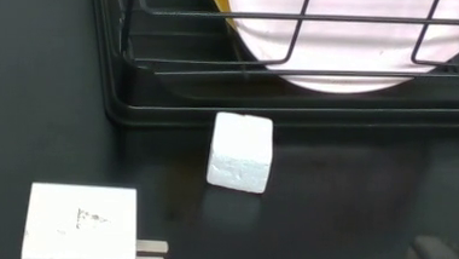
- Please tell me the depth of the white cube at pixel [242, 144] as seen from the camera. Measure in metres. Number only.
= 0.417
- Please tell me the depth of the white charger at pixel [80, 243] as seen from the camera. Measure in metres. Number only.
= 0.342
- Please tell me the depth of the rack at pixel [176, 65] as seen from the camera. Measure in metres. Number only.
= 0.489
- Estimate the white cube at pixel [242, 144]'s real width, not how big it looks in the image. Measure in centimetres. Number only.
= 3.5
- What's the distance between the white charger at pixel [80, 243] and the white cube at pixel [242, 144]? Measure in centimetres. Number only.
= 12.0
